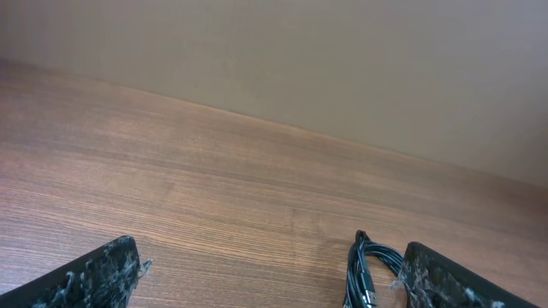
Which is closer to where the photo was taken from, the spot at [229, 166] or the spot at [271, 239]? the spot at [271, 239]
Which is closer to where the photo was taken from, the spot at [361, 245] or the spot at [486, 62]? the spot at [361, 245]
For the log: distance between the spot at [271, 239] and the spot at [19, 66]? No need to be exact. about 602 millimetres
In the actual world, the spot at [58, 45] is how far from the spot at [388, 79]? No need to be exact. about 673 millimetres
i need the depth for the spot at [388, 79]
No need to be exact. about 579 millimetres
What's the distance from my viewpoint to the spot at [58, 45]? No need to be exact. about 549 millimetres
